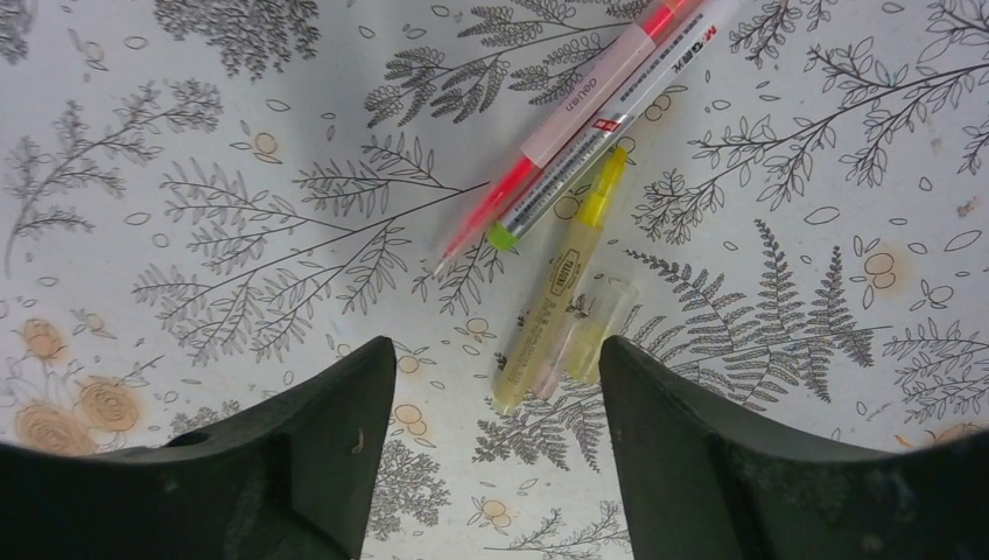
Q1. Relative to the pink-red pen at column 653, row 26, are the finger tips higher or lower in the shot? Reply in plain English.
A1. In the shot, the finger tips appear lower than the pink-red pen at column 653, row 26.

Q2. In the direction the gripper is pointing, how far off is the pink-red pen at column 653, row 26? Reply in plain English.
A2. For the fingertips to be even with the pink-red pen at column 653, row 26, the arm must advance 71 millimetres.

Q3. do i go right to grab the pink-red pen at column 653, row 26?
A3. Yes.

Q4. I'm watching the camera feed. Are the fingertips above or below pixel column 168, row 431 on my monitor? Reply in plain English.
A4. In the image, the fingertips are above pixel column 168, row 431.

